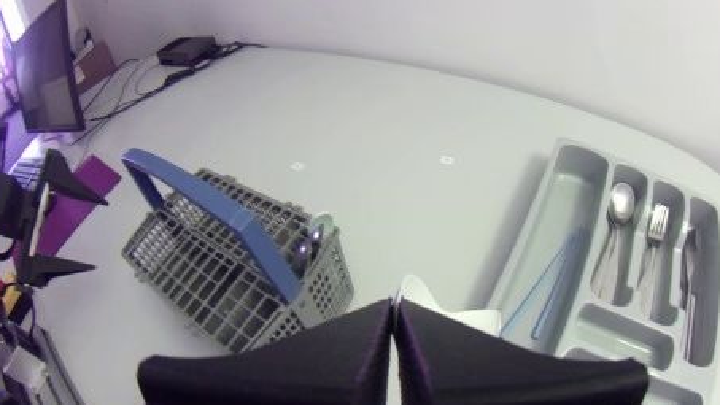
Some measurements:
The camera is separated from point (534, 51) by 59 cm.
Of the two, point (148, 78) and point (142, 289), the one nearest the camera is point (142, 289).
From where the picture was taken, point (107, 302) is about 45 cm away.
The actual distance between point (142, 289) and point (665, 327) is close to 67 cm.
